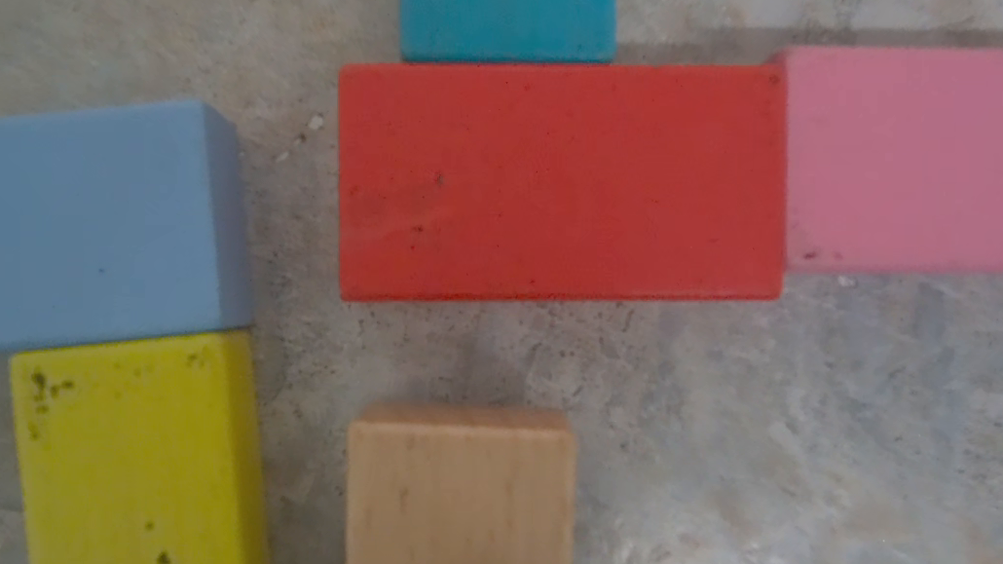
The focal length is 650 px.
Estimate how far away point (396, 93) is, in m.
0.08
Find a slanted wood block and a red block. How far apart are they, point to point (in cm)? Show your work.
Slanted wood block: pixel (459, 486), depth ~ 7.9 cm
Red block: pixel (523, 182), depth ~ 8.3 cm
Difference in the image plane ~ 3.6 cm
Depth difference = 8.3 - 7.9 = 0.4 cm
Straight-line distance = sqrt(difference in the image plane**2 + depth difference**2) = sqrt(3.6**2 + 0.4**2) = 3.6 cm
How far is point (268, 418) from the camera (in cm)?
9.5
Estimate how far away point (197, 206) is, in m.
0.08
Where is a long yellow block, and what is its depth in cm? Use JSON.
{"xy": [133, 418], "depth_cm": 8.4}
